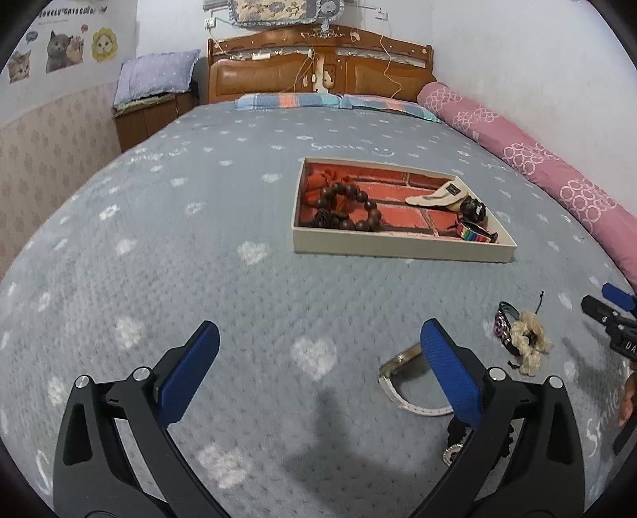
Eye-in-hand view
Please tell me the depth of the spot at 358,254 as seen from the camera.
1) 14.9 cm 2) 29.0 cm
2
How much further away from here is the spot at 274,72 than the spot at 188,179?
1) 92.9 cm 2) 39.0 cm 3) 60.2 cm 4) 143.5 cm
1
The spot at 284,260 or the spot at 260,99: which one is farther away from the camera?
1) the spot at 260,99 2) the spot at 284,260
1
For this image, is the spot at 479,328 less than 40 cm away from the camera?
1) Yes 2) No
1
How far does the camera sit from the spot at 231,145?
1) 127.9 cm 2) 62.8 cm
2
what is distance between the spot at 188,179 and the spot at 358,254
1) 19.5 cm 2) 13.9 cm 3) 38.3 cm 4) 27.3 cm
3
